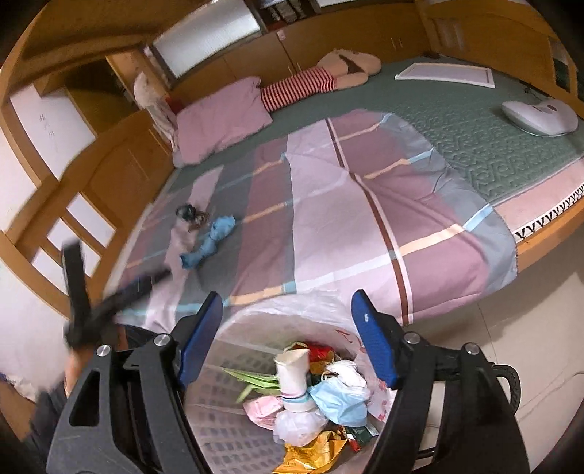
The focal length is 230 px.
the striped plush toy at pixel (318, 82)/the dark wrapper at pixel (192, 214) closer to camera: The dark wrapper.
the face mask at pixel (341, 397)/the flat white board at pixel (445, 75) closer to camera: The face mask.
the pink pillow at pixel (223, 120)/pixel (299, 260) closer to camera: Pixel (299, 260).
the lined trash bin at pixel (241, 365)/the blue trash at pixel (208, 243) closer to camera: The lined trash bin.
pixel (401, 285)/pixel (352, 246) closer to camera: Pixel (401, 285).
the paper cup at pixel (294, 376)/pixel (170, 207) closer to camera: The paper cup at pixel (294, 376).
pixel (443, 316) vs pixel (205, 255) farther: Pixel (205, 255).
